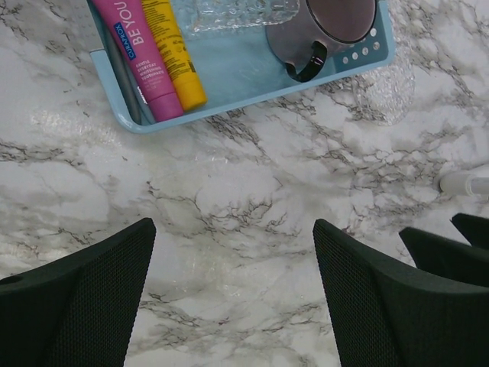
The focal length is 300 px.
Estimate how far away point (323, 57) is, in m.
0.286
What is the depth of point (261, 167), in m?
0.361
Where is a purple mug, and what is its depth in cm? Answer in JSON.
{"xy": [328, 31], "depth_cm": 28.0}
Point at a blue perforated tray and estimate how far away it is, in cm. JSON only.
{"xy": [251, 99], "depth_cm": 26.2}
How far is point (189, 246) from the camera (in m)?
0.333
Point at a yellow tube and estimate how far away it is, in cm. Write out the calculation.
Position in the image: (177, 53)
Edge pixels: (161, 57), (186, 47)
Apparent size = √((186 - 161)² + (57 - 47)²) = 27 px
Actual size ≈ 2.5 cm
Depth = focal length · actual size / apparent size = 300 · 2.5 / 27 = 27.8 cm
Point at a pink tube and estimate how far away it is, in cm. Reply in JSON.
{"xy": [138, 53], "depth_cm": 26.6}
